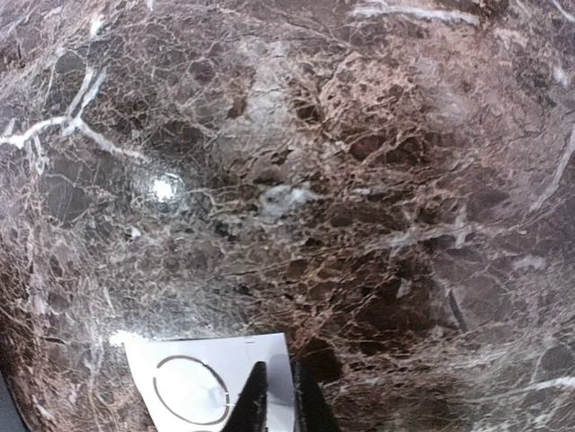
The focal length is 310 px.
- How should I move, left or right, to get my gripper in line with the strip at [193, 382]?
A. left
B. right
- A.
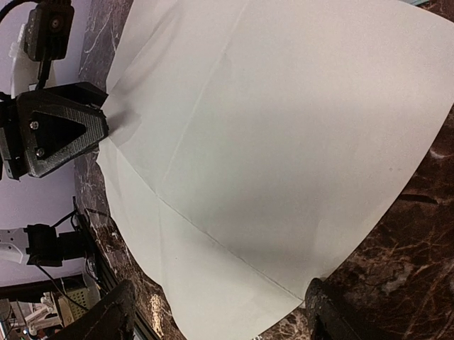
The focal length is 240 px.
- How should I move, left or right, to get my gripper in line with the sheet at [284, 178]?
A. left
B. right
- B.
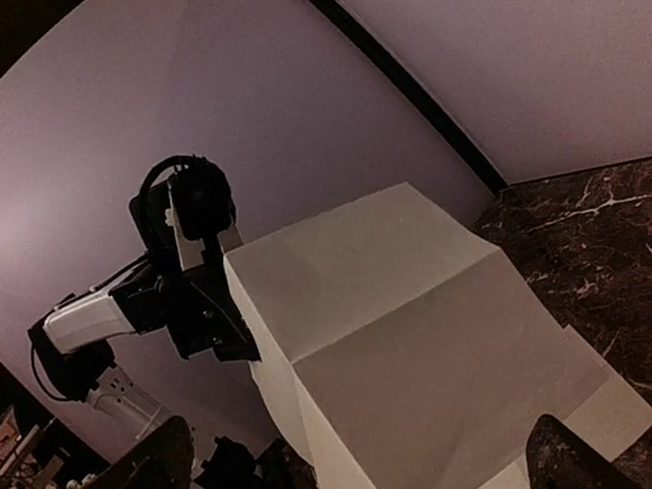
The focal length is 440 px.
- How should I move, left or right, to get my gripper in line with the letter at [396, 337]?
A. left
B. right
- B.
